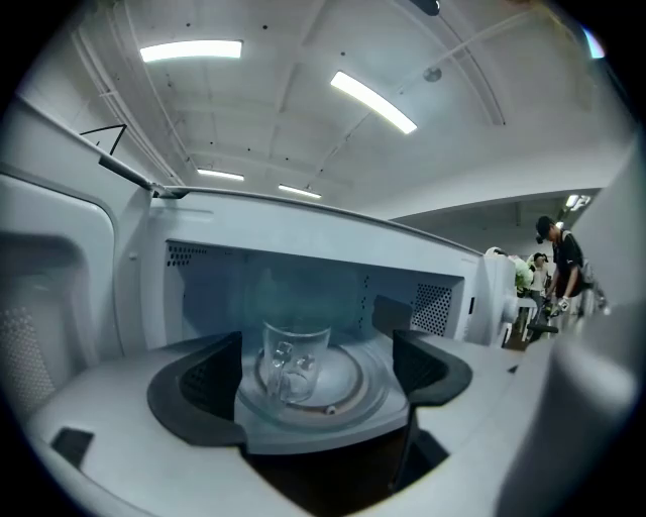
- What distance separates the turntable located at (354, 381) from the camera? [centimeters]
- about 19.5 cm
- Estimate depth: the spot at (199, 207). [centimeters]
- about 8.1 cm
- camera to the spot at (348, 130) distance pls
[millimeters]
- about 2742 mm
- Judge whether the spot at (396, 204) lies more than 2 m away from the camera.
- yes
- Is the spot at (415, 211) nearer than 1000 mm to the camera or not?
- no
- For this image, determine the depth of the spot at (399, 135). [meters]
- about 2.555 m
